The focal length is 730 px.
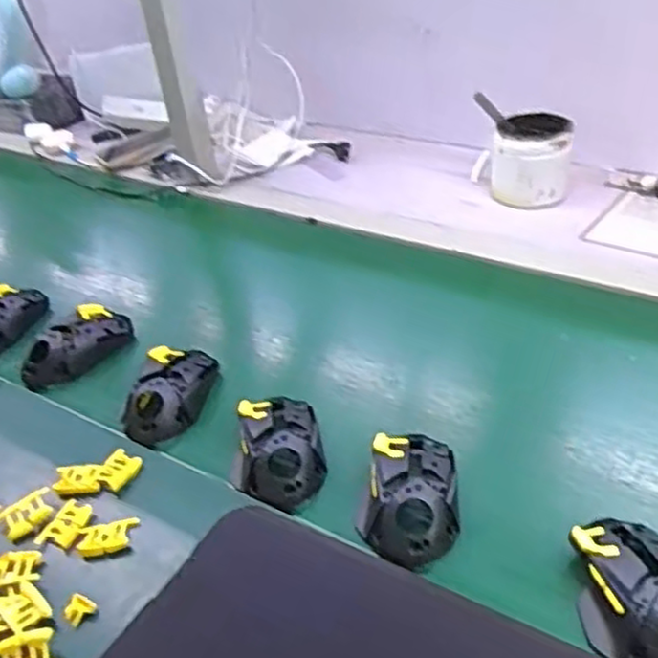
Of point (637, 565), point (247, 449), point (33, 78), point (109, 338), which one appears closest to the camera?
point (637, 565)

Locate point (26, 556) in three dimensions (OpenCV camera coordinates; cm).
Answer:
(-22.1, 16.6, 53.5)

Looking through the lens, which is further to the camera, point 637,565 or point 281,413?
point 281,413

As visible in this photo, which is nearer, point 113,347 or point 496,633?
point 496,633

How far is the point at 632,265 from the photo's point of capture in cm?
77.8

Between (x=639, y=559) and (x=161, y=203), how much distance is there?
94.3 cm

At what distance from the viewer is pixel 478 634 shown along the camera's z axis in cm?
65.5

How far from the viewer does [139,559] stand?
1.762ft

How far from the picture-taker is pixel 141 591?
505 millimetres

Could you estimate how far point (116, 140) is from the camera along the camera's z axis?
127.2 cm

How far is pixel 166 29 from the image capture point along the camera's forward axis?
3.126ft

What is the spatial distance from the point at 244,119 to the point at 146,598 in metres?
0.819

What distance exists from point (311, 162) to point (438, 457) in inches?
26.93

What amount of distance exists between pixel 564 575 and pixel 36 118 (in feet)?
4.153

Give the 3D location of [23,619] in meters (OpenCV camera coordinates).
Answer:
(-0.208, 0.198, 0.498)

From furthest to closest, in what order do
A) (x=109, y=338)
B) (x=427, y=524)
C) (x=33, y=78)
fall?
1. (x=33, y=78)
2. (x=109, y=338)
3. (x=427, y=524)

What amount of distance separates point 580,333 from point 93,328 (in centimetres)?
48.6

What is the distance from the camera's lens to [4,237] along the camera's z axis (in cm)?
214.4

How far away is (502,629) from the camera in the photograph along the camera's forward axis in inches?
25.86

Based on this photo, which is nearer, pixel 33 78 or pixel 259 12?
pixel 259 12

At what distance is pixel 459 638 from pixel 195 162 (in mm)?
725

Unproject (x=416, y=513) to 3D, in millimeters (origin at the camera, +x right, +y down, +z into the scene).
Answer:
(61, 129, 502)

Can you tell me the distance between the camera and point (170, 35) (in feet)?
3.150
